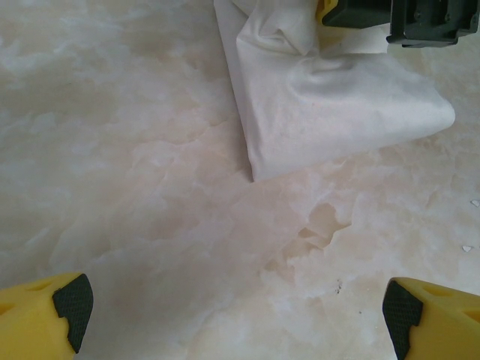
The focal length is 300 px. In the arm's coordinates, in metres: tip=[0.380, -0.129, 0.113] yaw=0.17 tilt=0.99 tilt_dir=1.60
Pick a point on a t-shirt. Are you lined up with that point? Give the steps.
T-shirt: at (315, 105)
Spot straight below the gripper: (201, 317)
Error right in the image ≈ 0.062 m
Error up in the image ≈ 0.130 m
Image right, in the arm's axes = (cos(yaw), sin(yaw)) = (cos(0.17), sin(0.17)) = (0.986, 0.169)
Image up, in the arm's axes = (-sin(yaw), cos(yaw)) = (-0.169, 0.986)
Move = error right × image right + error up × image up = 0.062 × (0.986, 0.169) + 0.130 × (-0.169, 0.986) = (0.039, 0.139) m
Goal = tip + move = (0.380, -0.129) + (0.039, 0.139) = (0.419, 0.010) m
Length of the move = √(0.039² + 0.139²) = 0.144 m
Lined up (within 0.02 m)? 0.144 ≥ 0.02, so no
